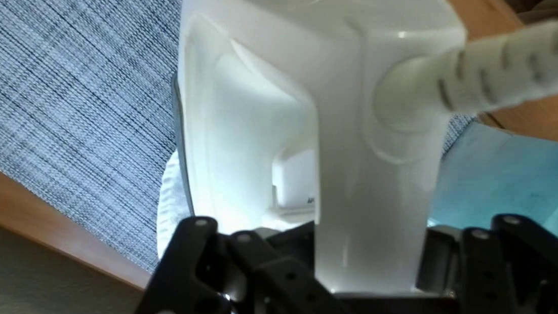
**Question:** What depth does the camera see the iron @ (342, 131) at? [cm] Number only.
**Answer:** 10.3

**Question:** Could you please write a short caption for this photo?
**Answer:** A black gripper at a white corded appliance over woven grey-blue fabric.

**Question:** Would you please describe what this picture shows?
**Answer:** A black gripper is at a glossy white plastic appliance with a handle opening and a ribbed cord sleeve, above a grey-blue woven fabric on a wooden surface.

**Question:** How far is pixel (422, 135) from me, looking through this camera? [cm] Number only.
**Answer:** 9.8

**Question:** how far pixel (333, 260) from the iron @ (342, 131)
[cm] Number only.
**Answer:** 4.4

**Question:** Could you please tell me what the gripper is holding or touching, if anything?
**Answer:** A glossy white plastic appliance

